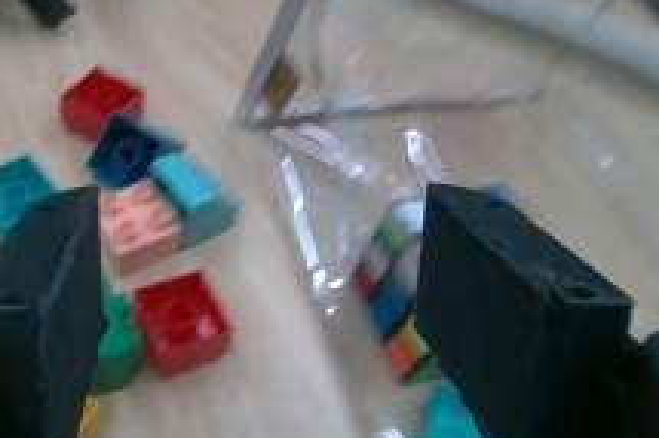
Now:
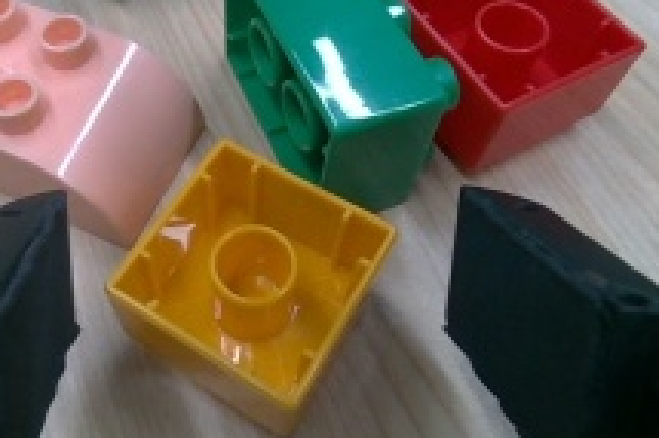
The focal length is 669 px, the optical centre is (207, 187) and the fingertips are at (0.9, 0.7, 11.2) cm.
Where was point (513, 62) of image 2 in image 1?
[176, 331]
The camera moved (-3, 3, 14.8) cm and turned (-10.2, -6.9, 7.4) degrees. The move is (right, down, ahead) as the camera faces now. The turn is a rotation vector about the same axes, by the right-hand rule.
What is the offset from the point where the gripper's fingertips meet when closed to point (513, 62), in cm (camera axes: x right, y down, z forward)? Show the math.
Match in image 1: (176, 331)
Lens distortion: small
With the camera's turn undone = (176, 331) rotated by (10.2, 6.9, -7.4) degrees = (267, 208)
Parallax in x = 267 - 513 = -246 px
Pixels from centre = 267 - 207 = 60 px
Depth = (focal length * move right - pixels from centre * move ahead) / parallax = (669 * (-3) - 60 * 14.8) / (-246) = (-2007 - 888) / (-246) = -2895 / (-246) = 11.8 cm
Right of the camera = (x - centre x) * depth / focal length = (513 - 207) * 11.8 / 669 = 5.4 cm
Down from the camera = (y - centre y) * depth / focal length = (62 - 187) * 11.8 / 669 = -2.2 cm
Offset = (right, down, depth) - fingertips = (5.4, -2.2, 11.8) - (0.9, 0.7, 11.2) = (4.5, -2.9, 0.6) cm
Would closing now pinch that exact spot? no
